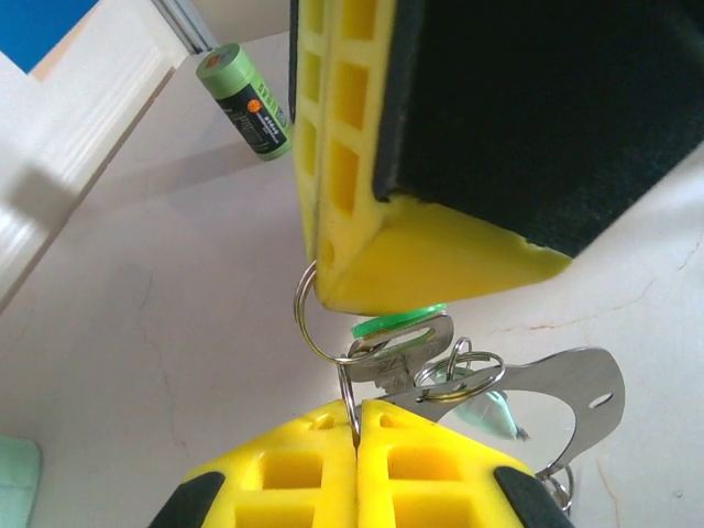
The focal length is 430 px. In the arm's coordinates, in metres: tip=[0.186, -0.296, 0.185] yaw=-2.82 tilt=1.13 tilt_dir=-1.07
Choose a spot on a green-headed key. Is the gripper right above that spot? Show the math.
Green-headed key: at (398, 326)
Going straight down, the gripper lands at: (480, 518)
Error right in the picture ≈ 0.012 m (as if seen from straight overhead; perspective puts the point's pixel left of the landing spot)
Error up in the picture ≈ 0.018 m
Picture right, in the arm's axes = (cos(yaw), sin(yaw)) = (cos(-2.82), sin(-2.82)) = (-0.949, -0.316)
Picture up, in the arm's axes = (-sin(yaw), cos(yaw)) = (0.316, -0.949)
Move = error right · picture right + error up · picture up = 0.012 · (-0.949, -0.316) + 0.018 · (0.316, -0.949) = (-0.006, -0.021) m
New position = tip + move = (0.186, -0.296) + (-0.006, -0.021) = (0.180, -0.317) m
Distance to move = √((-0.006)² + (-0.021)²) = 0.022 m
Lined up (within 0.02 m)? 0.022 ≥ 0.02, so no
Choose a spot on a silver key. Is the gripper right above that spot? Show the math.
Silver key: at (387, 361)
Going straight down, the gripper lands at: (480, 518)
Error right in the picture ≈ 0.007 m (as if seen from straight overhead; perspective puts the point's pixel left of the landing spot)
Error up in the picture ≈ 0.015 m
Picture right, in the arm's axes = (cos(yaw), sin(yaw)) = (cos(-2.82), sin(-2.82)) = (-0.949, -0.316)
Picture up, in the arm's axes = (-sin(yaw), cos(yaw)) = (0.316, -0.949)
Move = error right · picture right + error up · picture up = 0.007 · (-0.949, -0.316) + 0.015 · (0.316, -0.949) = (-0.002, -0.016) m
New position = tip + move = (0.186, -0.296) + (-0.002, -0.016) = (0.184, -0.312) m
Distance to move = √((-0.002)² + (-0.016)²) = 0.016 m
Lined up (within 0.02 m)? 0.016 < 0.02, so yes
